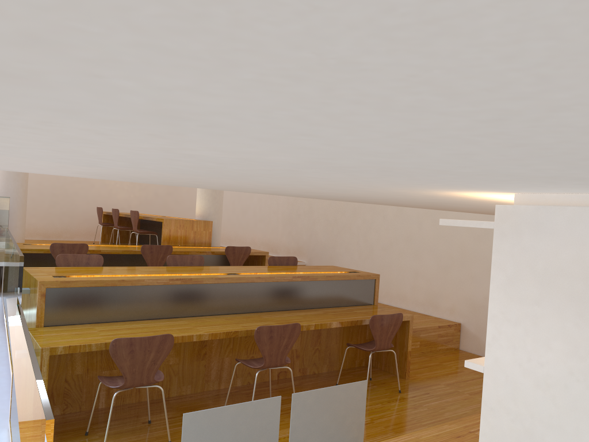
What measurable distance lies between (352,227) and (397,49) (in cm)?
754

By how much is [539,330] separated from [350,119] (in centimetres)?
85

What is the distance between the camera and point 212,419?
2052 mm

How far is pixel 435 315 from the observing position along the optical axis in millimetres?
6386

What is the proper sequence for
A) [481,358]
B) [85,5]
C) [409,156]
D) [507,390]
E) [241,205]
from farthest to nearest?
[241,205]
[481,358]
[507,390]
[409,156]
[85,5]

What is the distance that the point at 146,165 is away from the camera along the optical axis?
1.04 metres

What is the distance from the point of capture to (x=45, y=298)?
3.43 metres

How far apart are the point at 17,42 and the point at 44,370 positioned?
10.3ft

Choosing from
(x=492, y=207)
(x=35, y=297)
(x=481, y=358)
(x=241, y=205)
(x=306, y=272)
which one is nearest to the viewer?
(x=481, y=358)

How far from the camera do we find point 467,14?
0.19 m

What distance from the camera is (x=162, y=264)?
611cm

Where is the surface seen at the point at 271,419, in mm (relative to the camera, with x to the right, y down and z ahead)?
(-101, 861, 2217)

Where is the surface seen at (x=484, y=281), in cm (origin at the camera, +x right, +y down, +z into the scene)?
(218, 69, 586)

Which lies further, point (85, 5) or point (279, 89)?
point (279, 89)

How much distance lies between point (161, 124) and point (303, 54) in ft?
0.93

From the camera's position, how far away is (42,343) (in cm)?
305

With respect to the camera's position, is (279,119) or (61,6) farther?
(279,119)

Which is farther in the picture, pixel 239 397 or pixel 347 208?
pixel 347 208

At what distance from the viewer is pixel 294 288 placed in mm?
4640

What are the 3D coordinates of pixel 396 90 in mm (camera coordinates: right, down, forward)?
(63, -80, 315)

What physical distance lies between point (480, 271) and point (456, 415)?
92.1 inches

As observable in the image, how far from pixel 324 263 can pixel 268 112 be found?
25.8ft

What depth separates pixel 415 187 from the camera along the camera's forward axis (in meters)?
1.16
